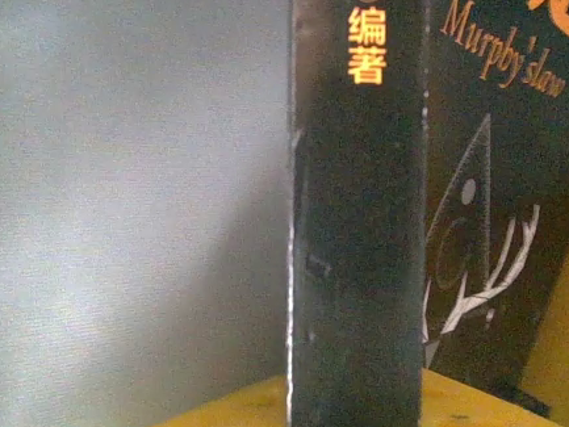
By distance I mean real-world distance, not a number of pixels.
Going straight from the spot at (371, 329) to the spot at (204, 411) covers three centimetres.
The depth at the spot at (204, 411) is eight centimetres.
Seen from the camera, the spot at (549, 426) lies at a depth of seven centimetres.
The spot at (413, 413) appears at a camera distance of five centimetres.
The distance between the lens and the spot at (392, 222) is five centimetres.
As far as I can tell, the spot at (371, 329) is five centimetres from the camera.
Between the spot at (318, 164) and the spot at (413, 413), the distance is three centimetres.
